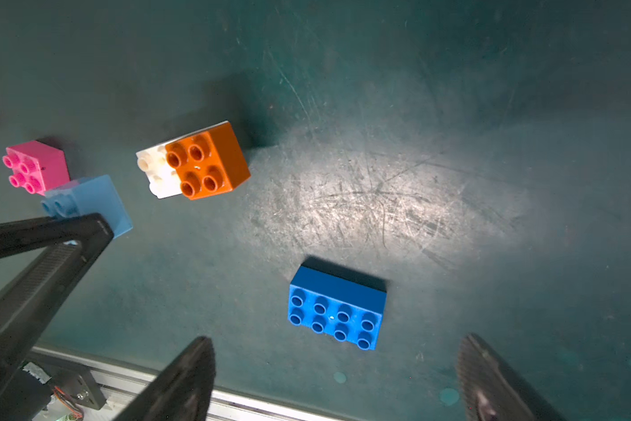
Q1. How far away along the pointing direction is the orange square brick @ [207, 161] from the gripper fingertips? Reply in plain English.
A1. Moving straight along its axis, the tool tip reaches the level of the orange square brick @ [207, 161] after 0.086 metres.

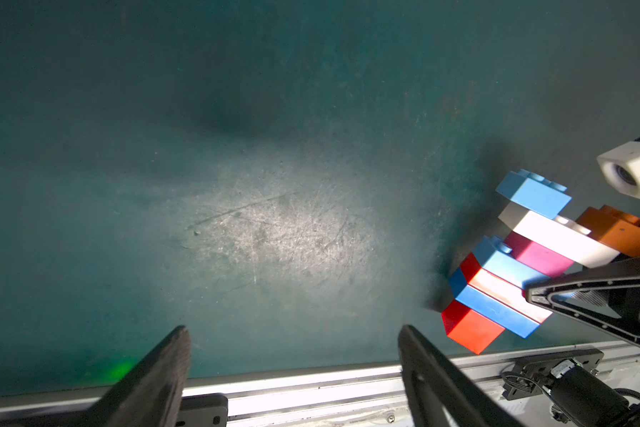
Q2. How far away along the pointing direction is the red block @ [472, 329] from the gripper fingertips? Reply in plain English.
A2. Moving straight along its axis, the tool tip reaches the level of the red block @ [472, 329] after 0.096 metres.

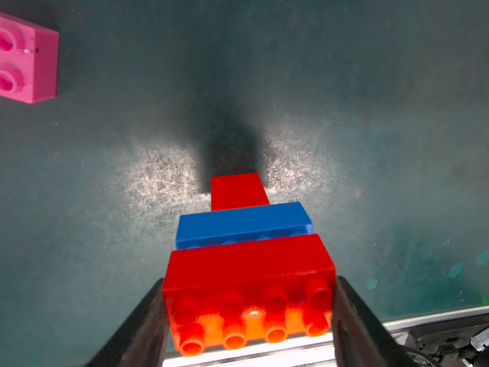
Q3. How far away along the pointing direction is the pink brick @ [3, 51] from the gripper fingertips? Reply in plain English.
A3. Moving straight along its axis, the tool tip reaches the level of the pink brick @ [3, 51] after 0.050 metres.

